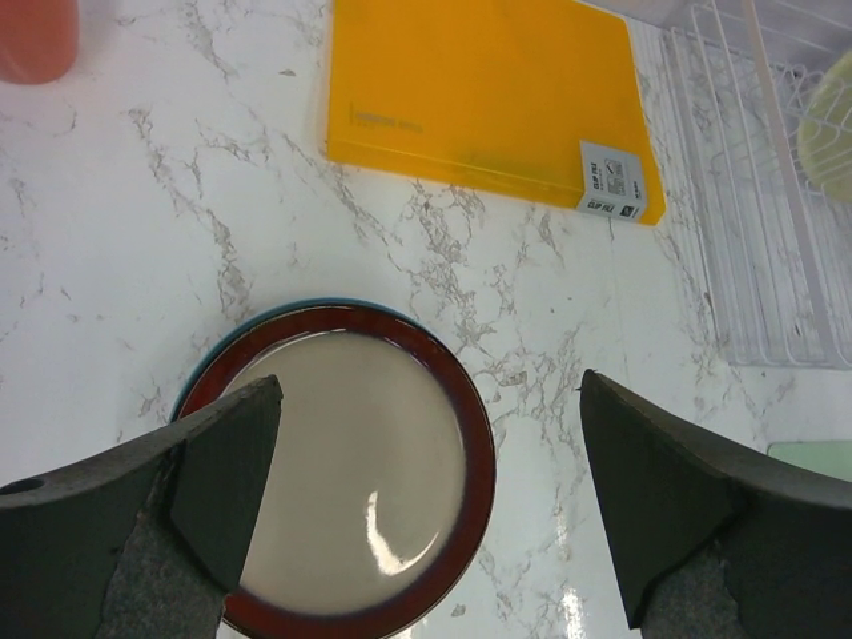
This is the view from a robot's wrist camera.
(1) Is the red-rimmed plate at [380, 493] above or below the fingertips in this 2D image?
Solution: below
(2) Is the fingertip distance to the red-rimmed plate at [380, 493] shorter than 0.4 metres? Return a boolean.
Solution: true
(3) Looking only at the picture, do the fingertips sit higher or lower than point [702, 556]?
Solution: higher
